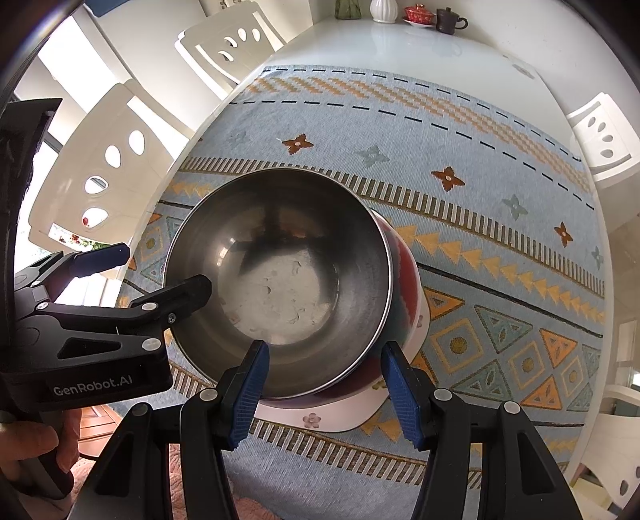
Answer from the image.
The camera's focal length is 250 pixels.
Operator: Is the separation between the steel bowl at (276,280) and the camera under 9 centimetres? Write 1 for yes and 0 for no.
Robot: 0
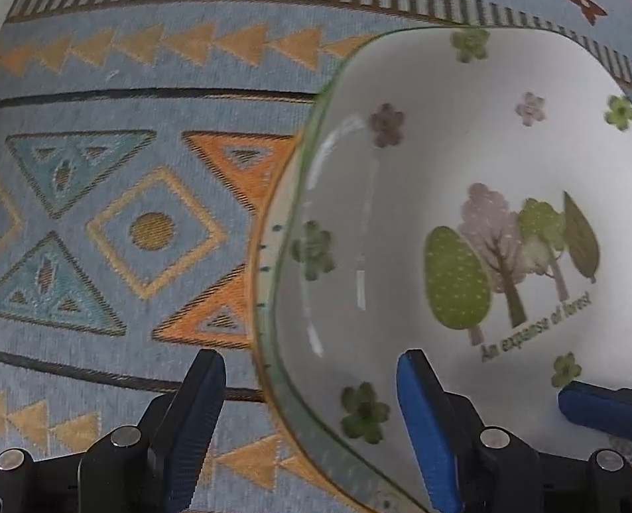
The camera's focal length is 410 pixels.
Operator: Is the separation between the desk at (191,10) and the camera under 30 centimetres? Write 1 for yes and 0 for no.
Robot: 1
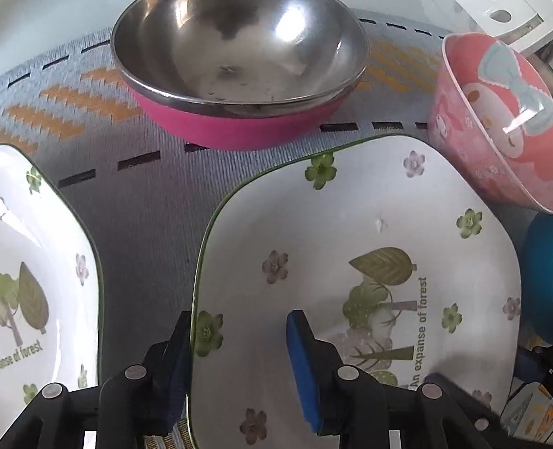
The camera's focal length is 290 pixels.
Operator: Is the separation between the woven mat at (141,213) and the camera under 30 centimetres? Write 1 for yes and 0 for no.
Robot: 1
